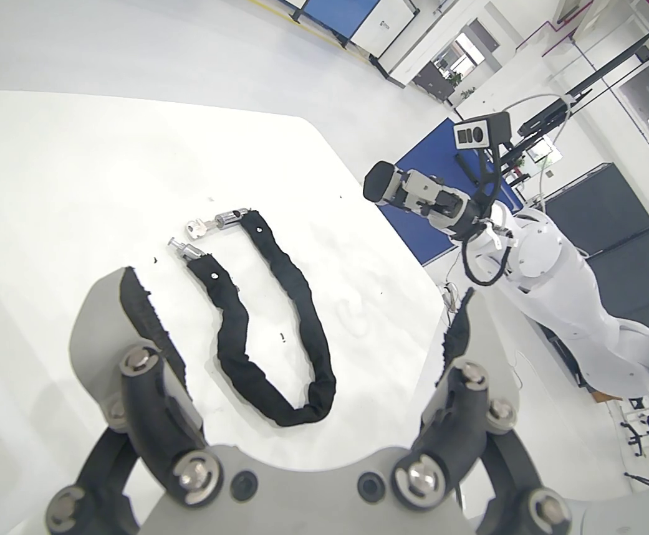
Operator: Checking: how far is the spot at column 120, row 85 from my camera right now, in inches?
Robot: 49.4 inches
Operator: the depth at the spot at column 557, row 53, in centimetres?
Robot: 507.0 centimetres
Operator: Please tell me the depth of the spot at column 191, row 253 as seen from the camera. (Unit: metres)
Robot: 0.324 metres
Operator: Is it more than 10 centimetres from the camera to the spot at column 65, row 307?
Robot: yes
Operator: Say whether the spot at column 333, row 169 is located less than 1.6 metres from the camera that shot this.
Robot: yes
